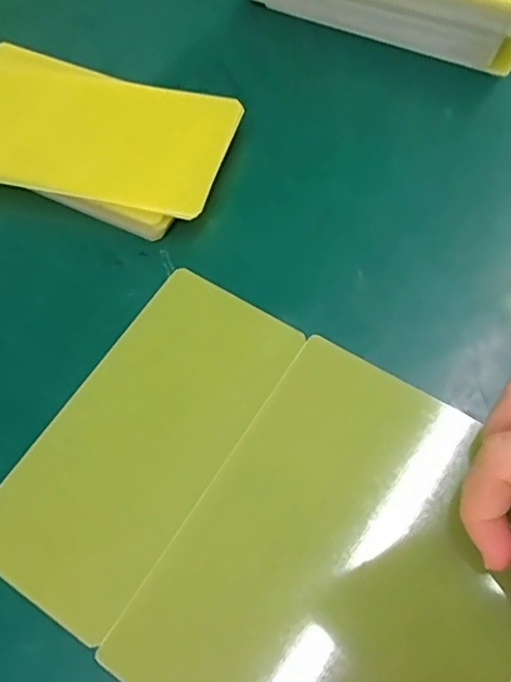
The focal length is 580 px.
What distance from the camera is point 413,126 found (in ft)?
0.93

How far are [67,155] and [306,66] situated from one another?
132mm

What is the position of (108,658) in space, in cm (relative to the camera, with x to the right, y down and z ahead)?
(-4.9, 10.6, 20.0)

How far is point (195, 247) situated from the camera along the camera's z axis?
269 mm

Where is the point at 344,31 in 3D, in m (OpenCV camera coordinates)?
(0.049, -0.168, 0.313)

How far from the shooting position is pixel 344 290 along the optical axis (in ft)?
0.82

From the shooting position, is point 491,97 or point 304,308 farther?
point 491,97

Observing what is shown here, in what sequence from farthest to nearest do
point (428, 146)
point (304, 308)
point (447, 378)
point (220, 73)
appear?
point (220, 73) → point (428, 146) → point (304, 308) → point (447, 378)

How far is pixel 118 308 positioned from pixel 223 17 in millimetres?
183

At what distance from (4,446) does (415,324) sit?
0.17m

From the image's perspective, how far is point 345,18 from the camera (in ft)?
1.00

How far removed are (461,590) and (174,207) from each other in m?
0.19

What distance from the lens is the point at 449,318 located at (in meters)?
0.24

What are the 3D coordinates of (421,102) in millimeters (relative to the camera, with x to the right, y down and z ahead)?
(84, -120, 289)

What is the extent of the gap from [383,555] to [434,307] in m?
0.10

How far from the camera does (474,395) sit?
0.22 m

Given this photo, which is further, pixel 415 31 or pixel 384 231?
pixel 415 31

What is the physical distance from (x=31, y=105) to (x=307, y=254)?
0.500 feet

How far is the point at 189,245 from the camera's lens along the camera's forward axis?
269mm

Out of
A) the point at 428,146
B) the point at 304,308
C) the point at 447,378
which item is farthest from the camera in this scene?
the point at 428,146

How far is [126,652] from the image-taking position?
0.20 metres

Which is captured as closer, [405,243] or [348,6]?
[405,243]

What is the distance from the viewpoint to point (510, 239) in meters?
0.25
